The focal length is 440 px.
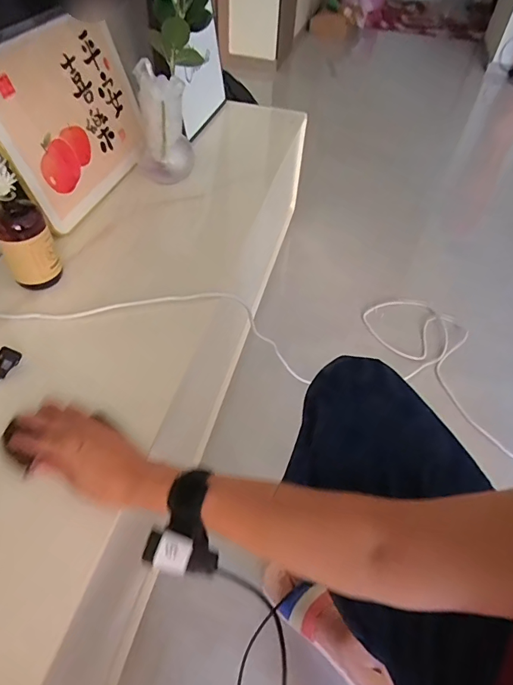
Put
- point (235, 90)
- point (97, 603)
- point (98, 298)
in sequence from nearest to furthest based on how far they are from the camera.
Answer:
point (97, 603), point (98, 298), point (235, 90)

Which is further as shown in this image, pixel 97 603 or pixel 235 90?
pixel 235 90

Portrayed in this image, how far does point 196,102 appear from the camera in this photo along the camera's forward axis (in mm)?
1211

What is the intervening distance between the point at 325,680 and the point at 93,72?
3.769 ft

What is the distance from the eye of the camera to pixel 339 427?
1.388 ft

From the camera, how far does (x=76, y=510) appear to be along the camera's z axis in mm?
491

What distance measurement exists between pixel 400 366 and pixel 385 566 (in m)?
0.917

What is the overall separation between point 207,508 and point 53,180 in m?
0.630

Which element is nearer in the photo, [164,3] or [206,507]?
[206,507]

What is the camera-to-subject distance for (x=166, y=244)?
1046mm

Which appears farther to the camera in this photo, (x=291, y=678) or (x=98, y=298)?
(x=98, y=298)

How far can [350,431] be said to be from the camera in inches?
16.57

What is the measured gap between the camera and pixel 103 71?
2.855 ft

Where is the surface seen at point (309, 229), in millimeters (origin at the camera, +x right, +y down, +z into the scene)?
(160, -342, 1326)

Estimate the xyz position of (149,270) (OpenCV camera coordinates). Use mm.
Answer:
(-260, -174, 1057)

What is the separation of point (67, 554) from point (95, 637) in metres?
0.230

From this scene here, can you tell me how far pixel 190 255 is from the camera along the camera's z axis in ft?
3.589

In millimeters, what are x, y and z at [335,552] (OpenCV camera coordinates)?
(65, 171, 357)

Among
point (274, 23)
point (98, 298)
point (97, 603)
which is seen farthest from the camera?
point (274, 23)

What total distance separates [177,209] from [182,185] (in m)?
0.058

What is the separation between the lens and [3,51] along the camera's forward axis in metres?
0.757

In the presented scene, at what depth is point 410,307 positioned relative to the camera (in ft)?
4.092

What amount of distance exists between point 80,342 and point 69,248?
1.144ft
